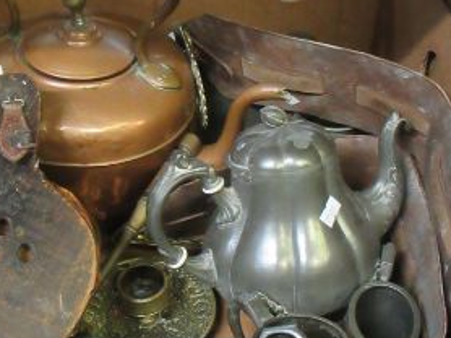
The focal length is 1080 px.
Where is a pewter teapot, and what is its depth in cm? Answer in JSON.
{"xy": [284, 216], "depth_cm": 93.1}
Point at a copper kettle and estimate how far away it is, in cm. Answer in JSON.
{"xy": [91, 65], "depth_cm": 97.8}
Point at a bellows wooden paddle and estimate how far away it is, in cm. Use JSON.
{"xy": [2, 267], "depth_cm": 92.9}
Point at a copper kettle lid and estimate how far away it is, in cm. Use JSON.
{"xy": [77, 38], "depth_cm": 99.2}
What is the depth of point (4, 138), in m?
0.937
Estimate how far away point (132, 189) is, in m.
1.021
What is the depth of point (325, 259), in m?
0.929
